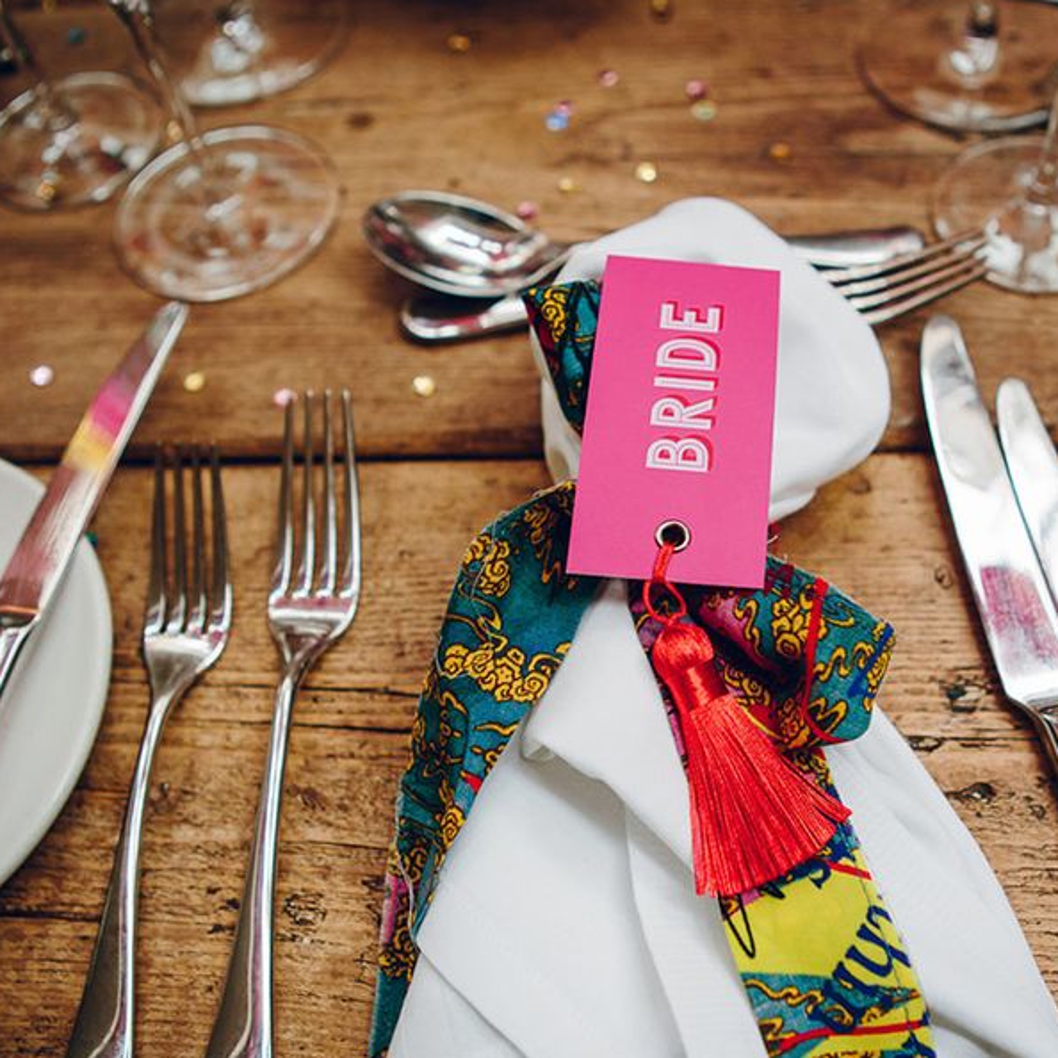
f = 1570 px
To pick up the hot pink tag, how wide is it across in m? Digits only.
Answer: 0.045
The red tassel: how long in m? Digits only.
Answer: 0.078
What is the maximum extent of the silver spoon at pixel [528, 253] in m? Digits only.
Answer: 0.178
